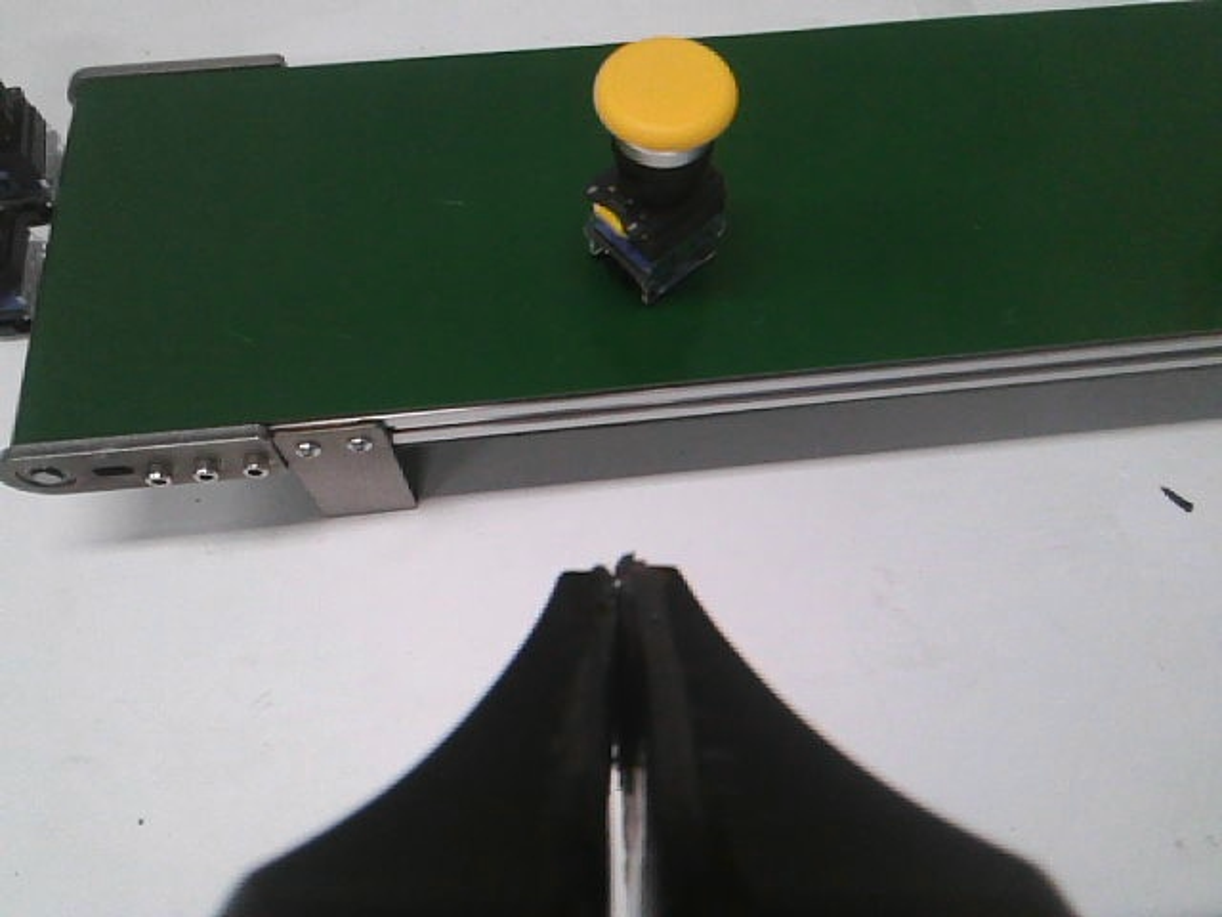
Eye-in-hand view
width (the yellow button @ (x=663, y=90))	4 centimeters
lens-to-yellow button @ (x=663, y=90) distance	25 centimeters
